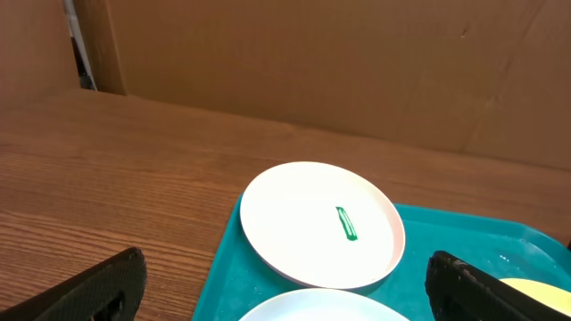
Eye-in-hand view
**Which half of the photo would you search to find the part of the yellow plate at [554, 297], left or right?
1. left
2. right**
2

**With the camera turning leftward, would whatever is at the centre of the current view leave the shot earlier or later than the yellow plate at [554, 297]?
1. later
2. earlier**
1

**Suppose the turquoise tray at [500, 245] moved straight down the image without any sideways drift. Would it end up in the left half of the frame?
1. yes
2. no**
2

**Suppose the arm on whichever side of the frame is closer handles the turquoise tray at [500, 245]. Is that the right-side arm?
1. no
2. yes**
2

